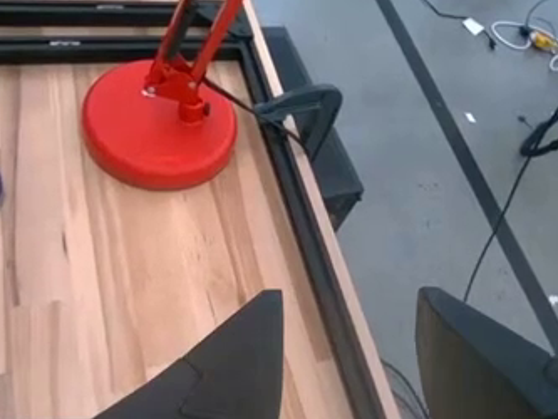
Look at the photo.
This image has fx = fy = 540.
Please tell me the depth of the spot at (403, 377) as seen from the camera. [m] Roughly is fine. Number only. 1.38
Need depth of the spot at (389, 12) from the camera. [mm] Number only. 2183
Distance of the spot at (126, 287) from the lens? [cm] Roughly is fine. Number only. 46
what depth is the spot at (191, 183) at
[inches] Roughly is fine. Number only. 20
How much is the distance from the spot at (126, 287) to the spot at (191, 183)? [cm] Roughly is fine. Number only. 12
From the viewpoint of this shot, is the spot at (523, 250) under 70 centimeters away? No
